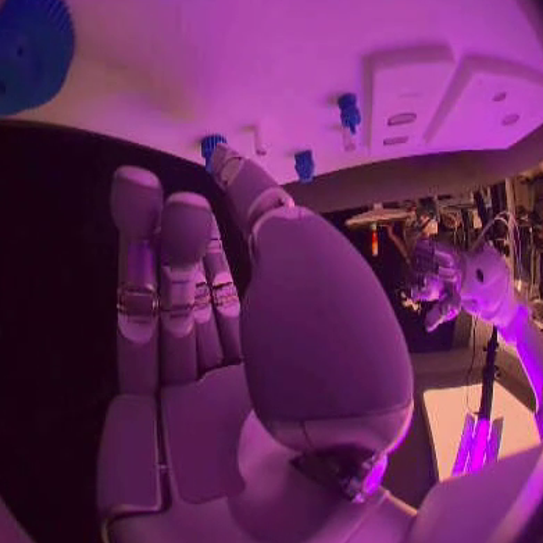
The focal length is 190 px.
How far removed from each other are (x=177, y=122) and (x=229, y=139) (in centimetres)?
4.7

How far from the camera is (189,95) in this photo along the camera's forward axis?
3.14 inches

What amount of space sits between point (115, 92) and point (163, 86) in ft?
0.088

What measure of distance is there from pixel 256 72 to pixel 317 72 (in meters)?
0.034

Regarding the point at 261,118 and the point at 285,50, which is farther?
the point at 261,118

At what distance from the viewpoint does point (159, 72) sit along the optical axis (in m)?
0.059

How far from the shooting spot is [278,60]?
6.9 cm

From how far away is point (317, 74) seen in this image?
0.079m

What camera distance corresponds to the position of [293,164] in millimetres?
207

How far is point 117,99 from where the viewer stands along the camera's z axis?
0.061 metres

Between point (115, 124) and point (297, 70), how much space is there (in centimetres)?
11.6

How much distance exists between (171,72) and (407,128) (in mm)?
177

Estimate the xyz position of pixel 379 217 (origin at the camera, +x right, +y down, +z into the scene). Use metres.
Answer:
(0.863, -0.328, 1.318)

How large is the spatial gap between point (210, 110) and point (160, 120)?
3.4cm

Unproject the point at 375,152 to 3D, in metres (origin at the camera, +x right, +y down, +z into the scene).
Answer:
(0.115, -0.100, 0.168)

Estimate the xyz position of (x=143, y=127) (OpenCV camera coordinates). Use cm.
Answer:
(-8.5, -7.7, 9.1)

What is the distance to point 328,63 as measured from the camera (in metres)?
0.071

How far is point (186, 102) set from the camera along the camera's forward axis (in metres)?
0.084

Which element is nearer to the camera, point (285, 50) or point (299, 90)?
point (285, 50)

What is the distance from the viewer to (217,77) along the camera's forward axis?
7.3cm
